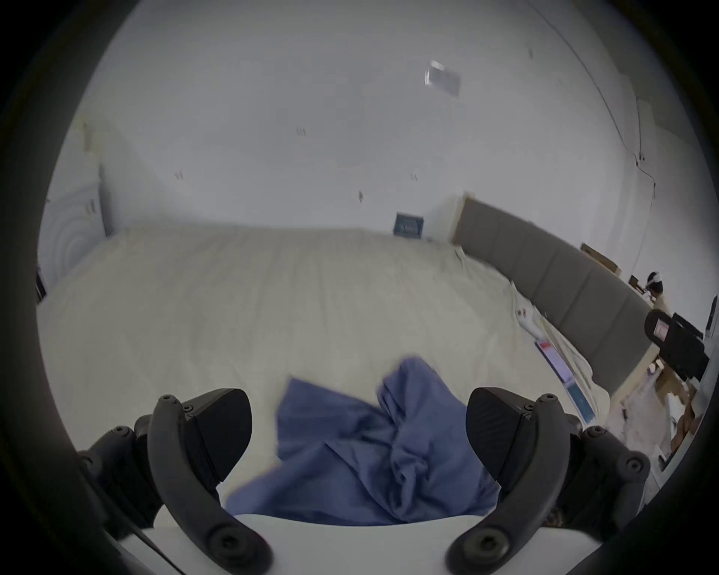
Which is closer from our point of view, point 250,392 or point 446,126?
point 250,392

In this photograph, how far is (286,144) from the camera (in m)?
0.809

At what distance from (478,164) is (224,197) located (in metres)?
1.451

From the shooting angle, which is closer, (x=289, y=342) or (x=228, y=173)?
(x=289, y=342)

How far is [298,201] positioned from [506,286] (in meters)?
1.028

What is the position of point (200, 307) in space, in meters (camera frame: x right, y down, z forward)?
(-0.365, 0.044, 0.397)

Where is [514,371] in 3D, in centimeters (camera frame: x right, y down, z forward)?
(37.9, 20.4, 40.5)

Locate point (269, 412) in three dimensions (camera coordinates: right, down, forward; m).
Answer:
(-0.137, 0.187, 0.264)

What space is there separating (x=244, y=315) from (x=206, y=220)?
838 mm

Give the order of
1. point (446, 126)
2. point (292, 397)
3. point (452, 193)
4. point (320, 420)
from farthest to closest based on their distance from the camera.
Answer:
point (452, 193) > point (446, 126) > point (292, 397) > point (320, 420)

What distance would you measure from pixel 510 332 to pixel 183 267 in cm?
100.8

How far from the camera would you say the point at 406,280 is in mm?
680

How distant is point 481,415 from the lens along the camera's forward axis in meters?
0.072

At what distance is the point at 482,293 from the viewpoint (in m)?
0.689

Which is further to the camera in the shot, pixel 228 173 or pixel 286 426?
pixel 228 173

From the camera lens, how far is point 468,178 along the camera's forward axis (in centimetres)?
108.1

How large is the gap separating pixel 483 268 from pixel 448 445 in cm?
82.0

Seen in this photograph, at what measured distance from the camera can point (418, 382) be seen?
1.094 feet

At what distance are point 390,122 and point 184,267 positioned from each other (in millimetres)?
1082

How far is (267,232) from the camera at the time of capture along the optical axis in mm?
852

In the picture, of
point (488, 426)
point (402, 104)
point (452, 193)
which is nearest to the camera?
point (488, 426)

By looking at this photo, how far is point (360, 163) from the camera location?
0.939 m

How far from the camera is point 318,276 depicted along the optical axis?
60.6 centimetres
